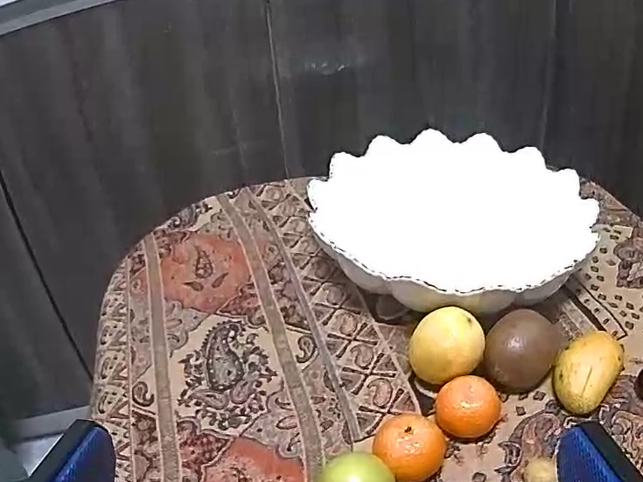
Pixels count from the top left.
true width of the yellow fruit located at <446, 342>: 5.7 centimeters
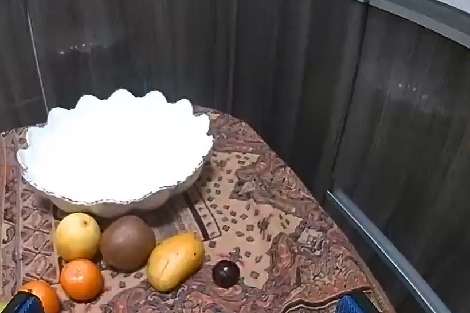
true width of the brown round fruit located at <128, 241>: 6.3 centimeters
